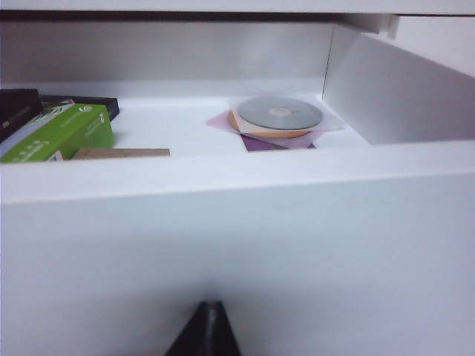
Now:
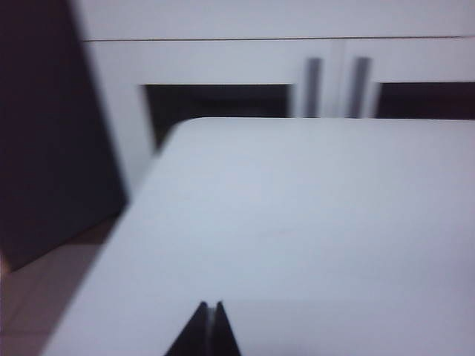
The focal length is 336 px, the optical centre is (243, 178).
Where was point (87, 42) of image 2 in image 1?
out of view
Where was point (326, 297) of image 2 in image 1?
out of view
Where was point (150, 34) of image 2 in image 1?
out of view
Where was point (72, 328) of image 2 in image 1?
out of view
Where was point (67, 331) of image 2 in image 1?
out of view
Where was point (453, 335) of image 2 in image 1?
out of view
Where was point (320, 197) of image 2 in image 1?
out of view
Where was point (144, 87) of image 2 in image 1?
out of view
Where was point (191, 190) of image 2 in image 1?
out of view
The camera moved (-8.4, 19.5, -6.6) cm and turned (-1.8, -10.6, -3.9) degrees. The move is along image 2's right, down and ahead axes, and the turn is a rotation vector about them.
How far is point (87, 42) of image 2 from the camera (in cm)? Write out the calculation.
In image 1: out of view, so can't triangulate
Estimated depth ~ 54.6 cm
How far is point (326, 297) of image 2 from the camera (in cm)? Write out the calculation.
In image 1: out of view, so can't triangulate
Estimated depth ~ 25.2 cm
